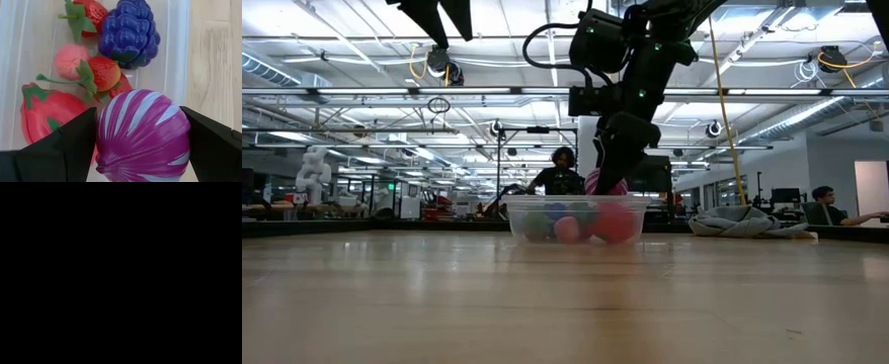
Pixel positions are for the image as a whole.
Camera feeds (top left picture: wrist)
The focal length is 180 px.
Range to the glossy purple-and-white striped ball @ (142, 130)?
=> About 7.9 cm.
